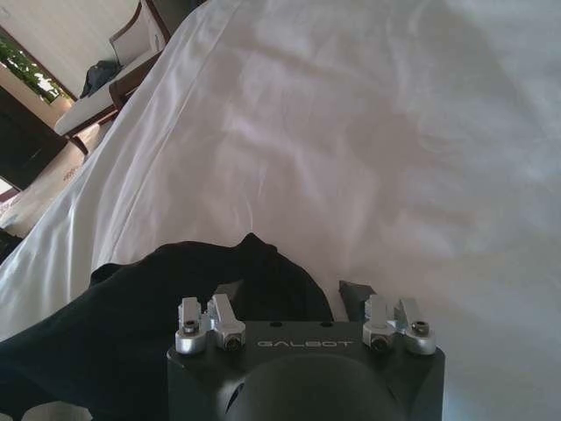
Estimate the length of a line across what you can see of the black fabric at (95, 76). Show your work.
Physical size ≈ 41.6 cm
Edge pixels: (83, 87), (114, 62)
Size in the image = sqrt((114 - 83)^2 + (87 - 62)^2) = 40 px
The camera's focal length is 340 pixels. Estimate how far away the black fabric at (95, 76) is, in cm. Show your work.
Distance from the camera = focal length * physical size / size in the image = 340 * 41.6 / 40 = 353.6 cm
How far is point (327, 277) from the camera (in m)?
0.221
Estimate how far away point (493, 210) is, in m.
0.194
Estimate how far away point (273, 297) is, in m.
0.218
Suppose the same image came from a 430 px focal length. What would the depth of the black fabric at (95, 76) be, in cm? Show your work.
Distance from the camera = focal length * physical size / size in the image = 430 * 41.6 / 40 = 447.2 cm
